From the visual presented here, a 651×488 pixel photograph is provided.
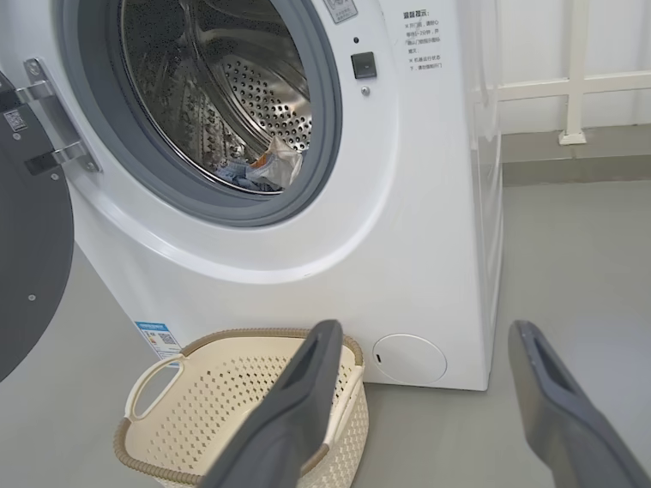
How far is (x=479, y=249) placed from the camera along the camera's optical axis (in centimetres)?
43.6

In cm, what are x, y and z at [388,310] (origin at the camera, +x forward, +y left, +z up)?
(51.7, -7.9, -8.3)

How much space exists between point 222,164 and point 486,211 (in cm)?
37.1

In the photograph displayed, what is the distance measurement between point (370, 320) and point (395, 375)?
104 millimetres

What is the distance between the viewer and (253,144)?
2.632ft

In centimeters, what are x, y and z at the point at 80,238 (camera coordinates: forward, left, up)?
(66.2, 33.9, 0.6)

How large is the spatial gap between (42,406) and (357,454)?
2.094 feet

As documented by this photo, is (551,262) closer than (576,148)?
Yes

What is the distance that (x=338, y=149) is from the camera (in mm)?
452

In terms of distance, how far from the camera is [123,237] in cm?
62.2

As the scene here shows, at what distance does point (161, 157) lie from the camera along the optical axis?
589 mm

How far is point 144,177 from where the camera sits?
571mm

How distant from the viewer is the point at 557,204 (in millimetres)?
945

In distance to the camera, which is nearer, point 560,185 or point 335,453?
point 335,453

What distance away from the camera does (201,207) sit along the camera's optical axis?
0.57 m

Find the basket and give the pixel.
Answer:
(159, 462)

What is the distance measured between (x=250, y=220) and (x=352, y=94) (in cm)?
21.3

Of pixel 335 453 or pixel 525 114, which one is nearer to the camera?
pixel 335 453
